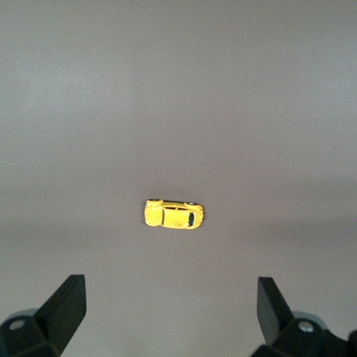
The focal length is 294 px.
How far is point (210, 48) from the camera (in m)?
0.486
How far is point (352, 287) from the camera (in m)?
0.552
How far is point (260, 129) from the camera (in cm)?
50.7
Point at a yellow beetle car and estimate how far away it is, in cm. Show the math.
Position in the image: (174, 214)
Edges: (143, 212), (204, 217)
Size in the image = √((204 − 143)² + (217 − 212)²) = 61 px
True size ≈ 10.8 cm
Depth = focal length × true size / size in the image = 294 × 10.8 / 61 = 52.1 cm
